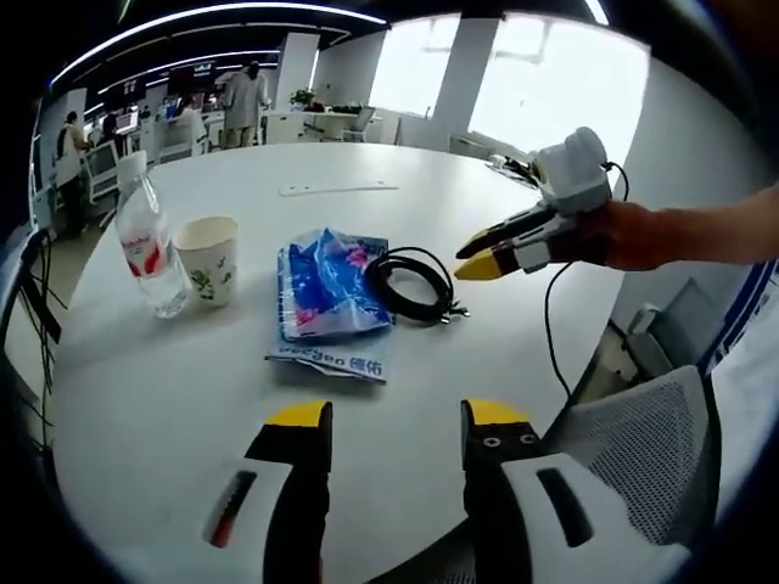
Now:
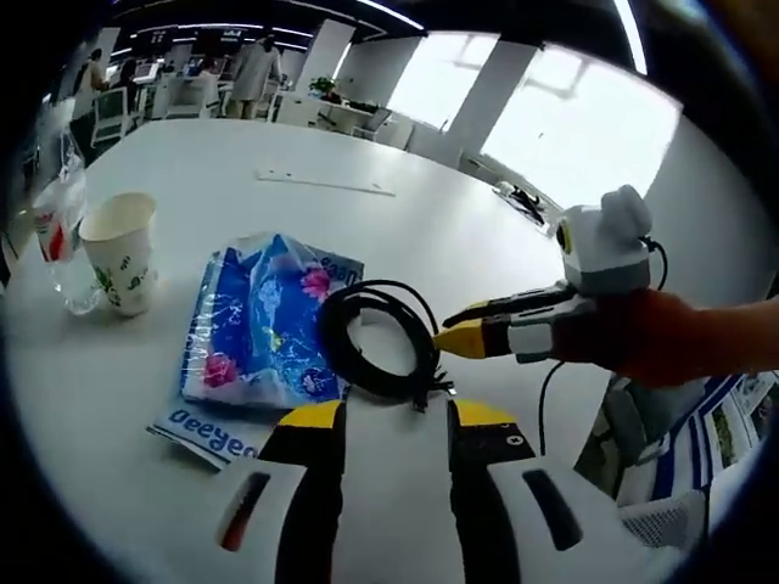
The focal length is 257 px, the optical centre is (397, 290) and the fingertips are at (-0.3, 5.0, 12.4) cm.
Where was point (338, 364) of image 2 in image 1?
[385, 304]
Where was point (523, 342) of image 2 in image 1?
[528, 258]
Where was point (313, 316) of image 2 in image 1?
[361, 278]
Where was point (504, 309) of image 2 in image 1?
[504, 235]
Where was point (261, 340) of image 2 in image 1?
[337, 288]
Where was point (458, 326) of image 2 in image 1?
[475, 257]
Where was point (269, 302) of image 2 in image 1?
[331, 272]
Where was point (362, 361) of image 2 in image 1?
[401, 298]
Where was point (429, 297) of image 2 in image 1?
[438, 254]
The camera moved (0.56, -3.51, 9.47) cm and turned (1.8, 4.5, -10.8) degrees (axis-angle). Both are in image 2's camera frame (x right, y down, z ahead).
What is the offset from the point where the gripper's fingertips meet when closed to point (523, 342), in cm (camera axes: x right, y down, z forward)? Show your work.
Same point in image 1: (528, 258)
Lens distortion: too large to triangulate
Estimated depth ≈ 16.2 cm
Right of the camera ≈ 8.9 cm
Down from the camera ≈ 3.7 cm
Offset = (right, down, depth) - fingertips = (8.9, 3.7, 16.2) - (-0.3, 5.0, 12.4) = (9.2, -1.3, 3.8) cm
Would closing now pinch that exact spot? no
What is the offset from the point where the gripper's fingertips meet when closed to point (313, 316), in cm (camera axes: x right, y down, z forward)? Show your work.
Same point in image 1: (361, 278)
Lens distortion: small
With the camera's turn undone = (361, 278) rotated by (-1.8, -4.5, 10.8) degrees = (343, 277)
Parallax in y = 277 - 316 = -39 px
Pixels from centre = 277 - 290 = -13 px
Depth = (focal length · move down - pixels from centre · move ahead) / parallax = (257 · (-3.51) - (-13) · 9.47) / (-39) = (-902.07 - (-123.11)) / (-39) = -778.96 / (-39) = 20.0 cm
Right of the camera ≈ -6.8 cm
Down from the camera ≈ 2.2 cm
Offset = (right, down, depth) - fingertips = (-6.8, 2.2, 20.0) - (-0.3, 5.0, 12.4) = (-6.5, -2.8, 7.6) cm
Would closing now pinch that exact spot? no
